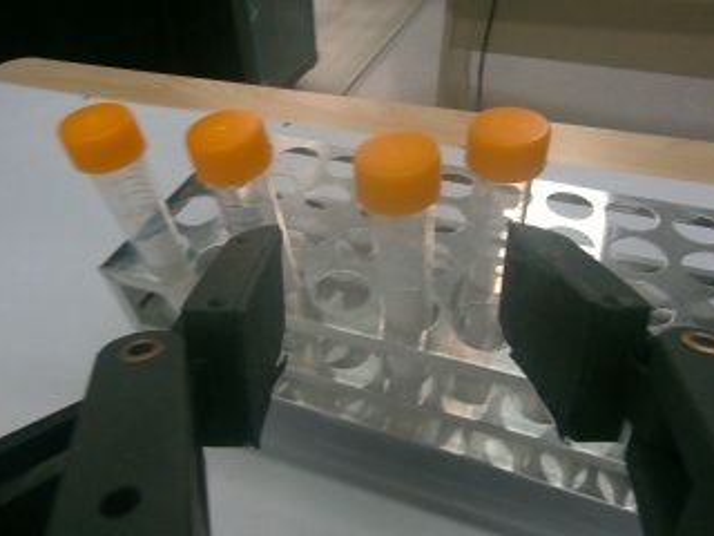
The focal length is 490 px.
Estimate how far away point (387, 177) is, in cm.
10.9
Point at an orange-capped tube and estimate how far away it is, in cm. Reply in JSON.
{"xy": [97, 132], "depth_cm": 13.1}
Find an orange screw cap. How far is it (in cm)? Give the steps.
Pixel: (396, 161)
Opposite edges: (358, 174), (438, 174)
Span in pixels = 438 - 358 = 80 px
Real span ~ 1.9 cm
Distance from the camera = focal length * real span / span in pixels = 490 * 1.9 / 80 = 11.6 cm
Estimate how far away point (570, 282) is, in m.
0.08
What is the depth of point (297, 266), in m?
0.17
